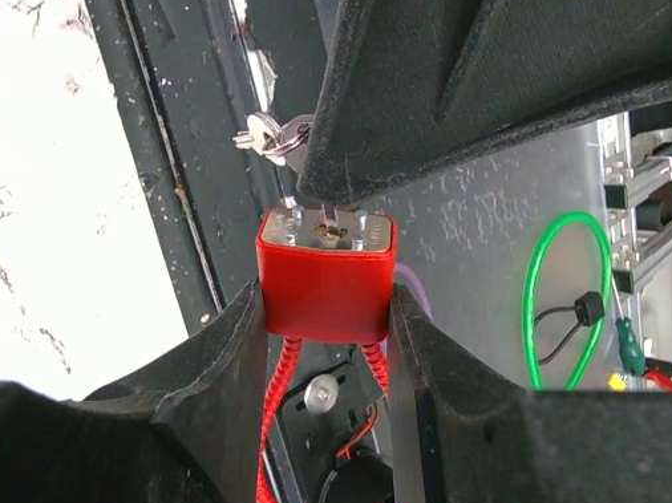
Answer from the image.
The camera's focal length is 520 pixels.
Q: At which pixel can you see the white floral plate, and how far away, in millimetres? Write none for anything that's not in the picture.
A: none
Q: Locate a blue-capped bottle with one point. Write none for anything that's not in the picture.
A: none
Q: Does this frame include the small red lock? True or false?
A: true
